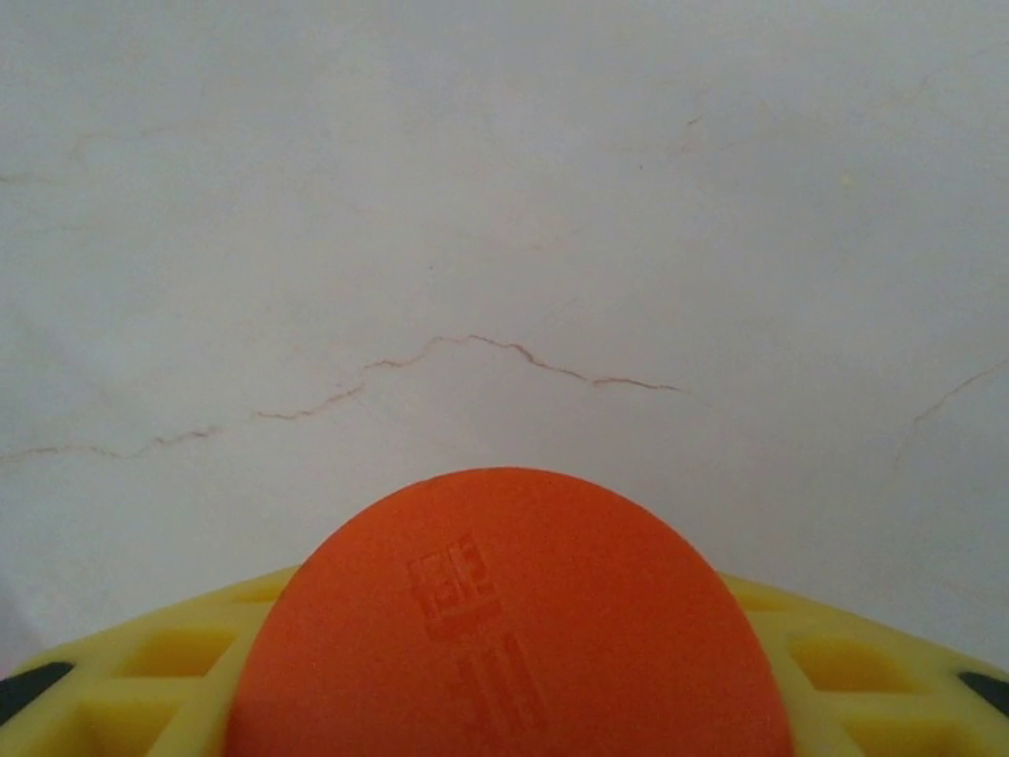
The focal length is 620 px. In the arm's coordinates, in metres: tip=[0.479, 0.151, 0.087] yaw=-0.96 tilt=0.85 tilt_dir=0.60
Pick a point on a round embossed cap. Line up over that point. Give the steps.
Round embossed cap: pixel (498, 611)
Going straight down, the gripper lands at: (510, 600)
Error right in the picture ≈ -0.001 m
Error up in the picture ≈ -0.002 m
Picture right, in the arm's axes = (cos(yaw), sin(yaw)) = (cos(-0.96), sin(-0.96)) = (0.574, -0.819)
Picture up, in the arm's axes = (-sin(yaw), cos(yaw)) = (0.819, 0.574)
Move = error right × picture right + error up × picture up = -0.001 × (0.574, -0.819) + (-0.002) × (0.819, 0.574) = (-0.002, 0.000) m
Goal = tip + move = (0.479, 0.151) + (-0.002, 0.000) = (0.477, 0.151) m
Length of the move = √((-0.002)² + 0.000²) = 0.002 m
Already lined up (within 0.02 m)? 0.002 < 0.02, so yes
